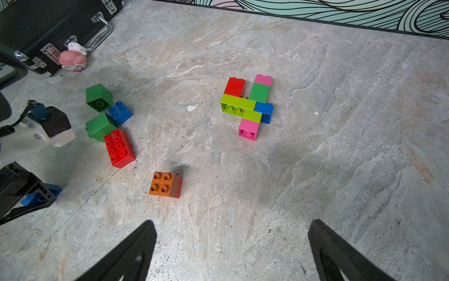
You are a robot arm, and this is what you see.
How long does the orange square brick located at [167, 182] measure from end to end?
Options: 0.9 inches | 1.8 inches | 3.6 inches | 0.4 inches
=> 1.8 inches
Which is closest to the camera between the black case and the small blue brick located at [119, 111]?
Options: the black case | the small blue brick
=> the small blue brick
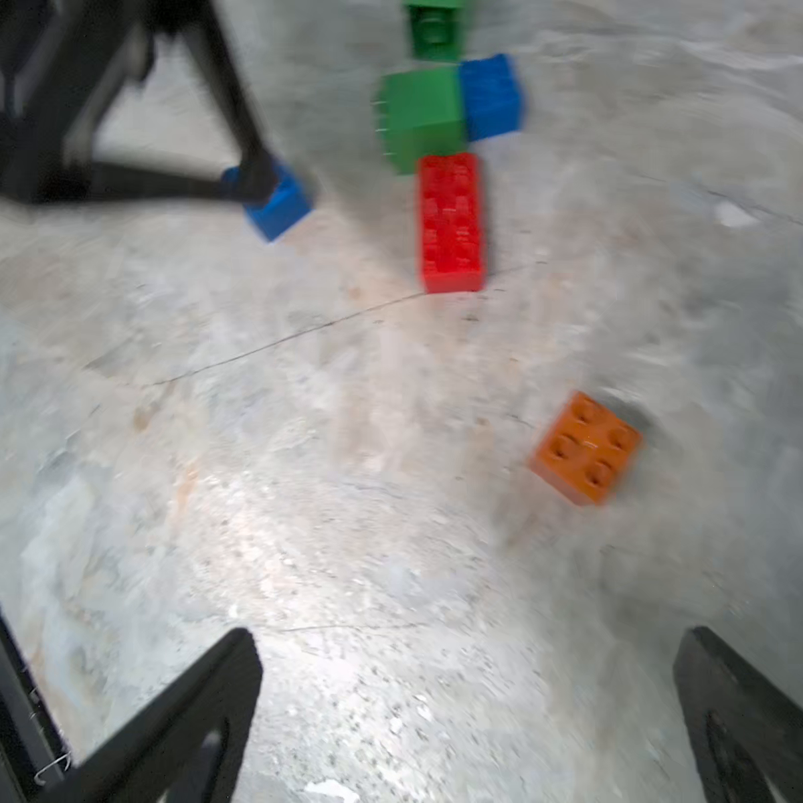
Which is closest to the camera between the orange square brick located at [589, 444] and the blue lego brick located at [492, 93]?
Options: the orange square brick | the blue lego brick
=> the orange square brick
